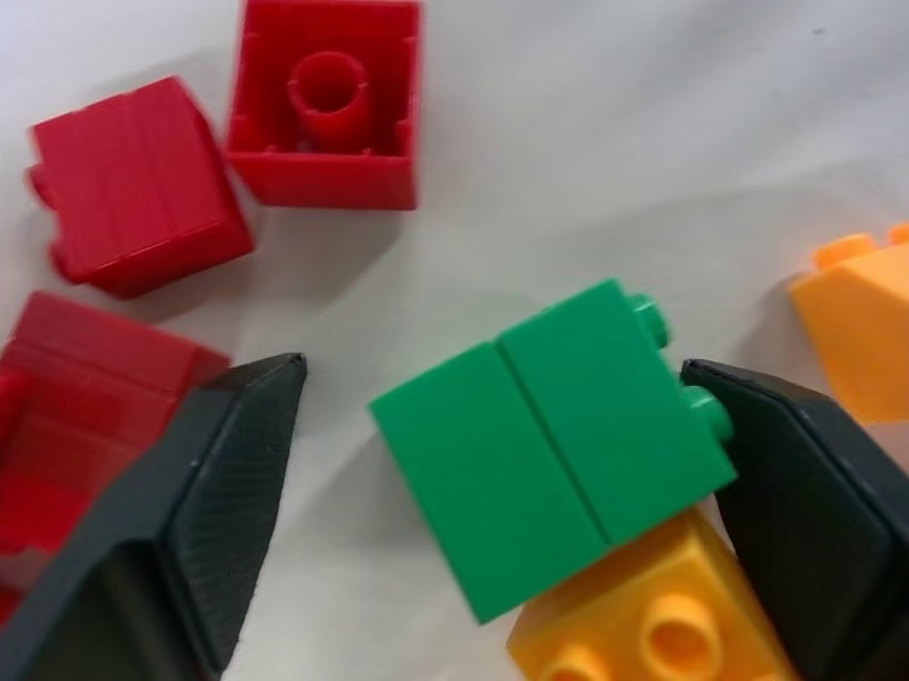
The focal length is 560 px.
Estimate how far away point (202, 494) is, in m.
0.06
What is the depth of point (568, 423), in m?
0.07
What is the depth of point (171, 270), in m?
0.10
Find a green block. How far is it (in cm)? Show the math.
Pixel: (516, 531)
Edge pixels: (431, 371), (546, 588)
Apparent span = sqrt((546 - 431)^2 + (588 - 371)^2) = 246 px
Physical span ≈ 3.2 cm
Depth = focal length * physical span / apparent span = 560 * 3.2 / 246 = 7.3 cm
